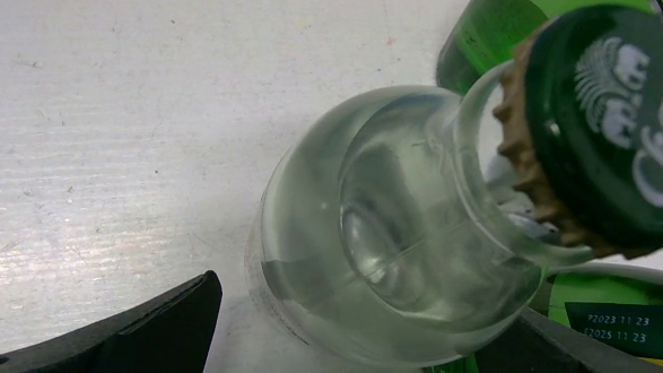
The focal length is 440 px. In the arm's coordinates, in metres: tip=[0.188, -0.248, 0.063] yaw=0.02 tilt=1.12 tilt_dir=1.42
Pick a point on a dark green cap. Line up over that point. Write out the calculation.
Dark green cap: pixel (624, 107)
Where the gripper would land: (342, 288)
Error right in the image ≈ -0.007 m, ignoring height (the point only appears right of the landing spot because of the viewpoint)
Error up in the image ≈ 0.007 m
Image right, in the arm's axes = (cos(yaw), sin(yaw)) = (cos(0.02), sin(0.02)) = (1.000, 0.020)
Image up, in the arm's axes = (-sin(yaw), cos(yaw)) = (-0.020, 1.000)
Move = error right * image right + error up * image up = -0.007 * (1.000, 0.020) + 0.007 * (-0.020, 1.000) = (-0.007, 0.007) m
Target = tip + move = (0.188, -0.248) + (-0.007, 0.007) = (0.181, -0.241) m
Distance to move = sqrt((-0.007)^2 + 0.007^2) = 0.010 m
Lined up before the move (within 0.02 m)? 0.010 < 0.02, so yes
